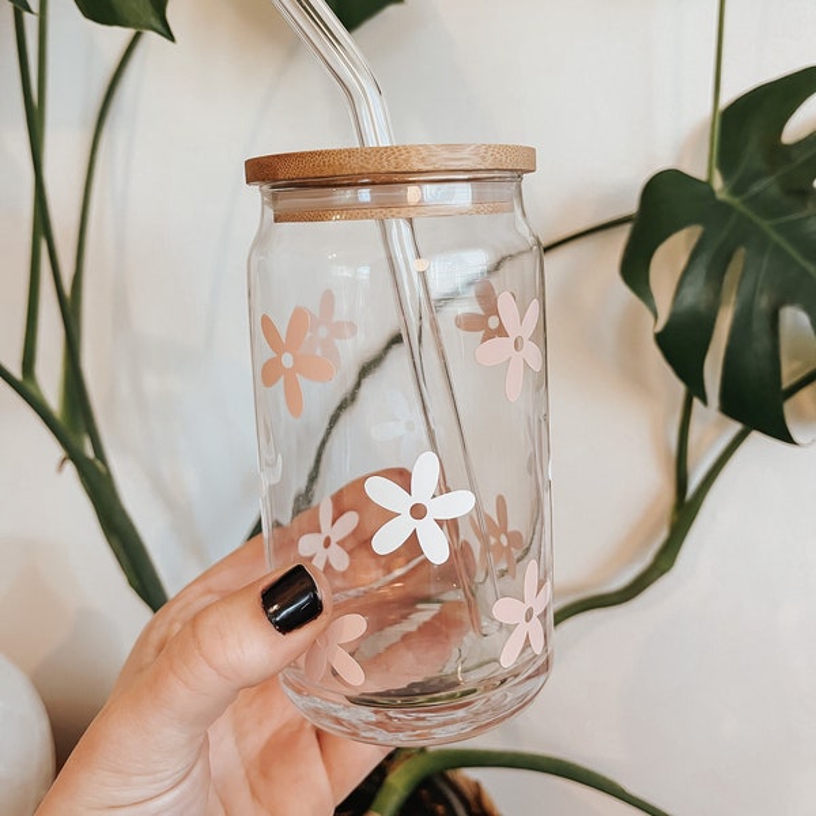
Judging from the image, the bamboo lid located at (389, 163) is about 2.7 inches long.
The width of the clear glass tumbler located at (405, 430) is 3.0 inches.
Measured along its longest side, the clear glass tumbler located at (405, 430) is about 6.3 inches.
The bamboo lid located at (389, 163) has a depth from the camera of 11.9 inches.
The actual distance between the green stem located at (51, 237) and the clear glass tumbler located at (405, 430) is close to 7.7 inches.
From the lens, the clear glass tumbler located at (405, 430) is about 13.7 inches away.
